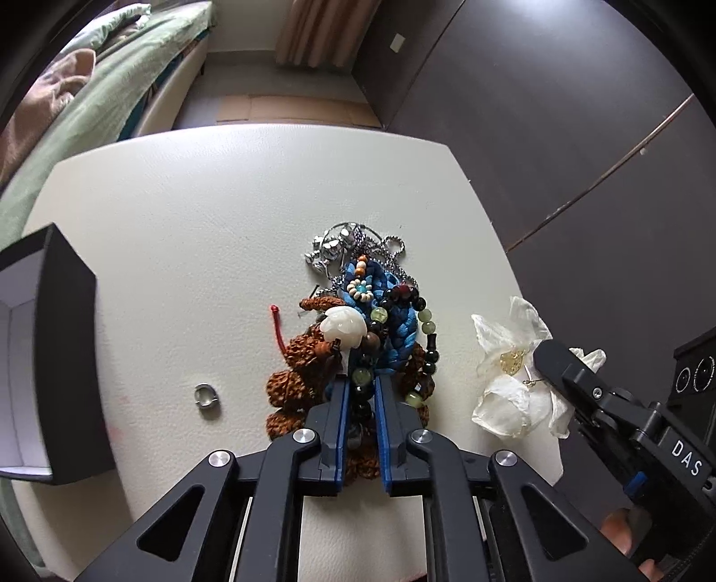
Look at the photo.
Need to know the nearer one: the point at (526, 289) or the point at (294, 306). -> the point at (294, 306)
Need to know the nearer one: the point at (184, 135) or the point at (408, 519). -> the point at (408, 519)
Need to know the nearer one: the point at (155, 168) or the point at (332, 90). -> the point at (155, 168)
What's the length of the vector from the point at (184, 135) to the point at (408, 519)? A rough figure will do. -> 33 centimeters
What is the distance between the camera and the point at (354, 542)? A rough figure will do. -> 11 centimeters
